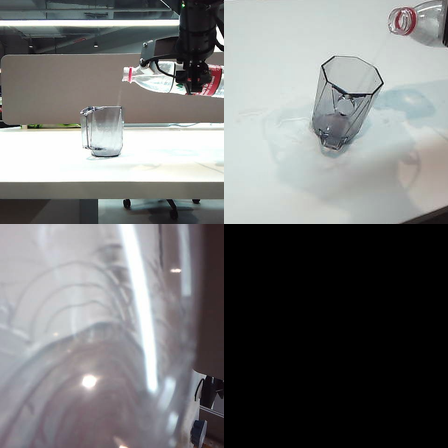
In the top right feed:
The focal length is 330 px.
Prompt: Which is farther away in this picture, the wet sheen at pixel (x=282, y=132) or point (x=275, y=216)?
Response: The wet sheen at pixel (x=282, y=132).

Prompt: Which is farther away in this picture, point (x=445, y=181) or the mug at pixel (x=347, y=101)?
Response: Point (x=445, y=181).

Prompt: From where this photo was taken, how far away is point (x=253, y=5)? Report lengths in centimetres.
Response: 69.5 cm.

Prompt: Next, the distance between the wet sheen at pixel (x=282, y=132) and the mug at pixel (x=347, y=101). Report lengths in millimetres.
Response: 117 mm.

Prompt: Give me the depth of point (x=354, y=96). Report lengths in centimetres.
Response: 40.0 cm.

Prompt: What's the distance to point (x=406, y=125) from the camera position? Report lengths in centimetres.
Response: 54.4 cm.

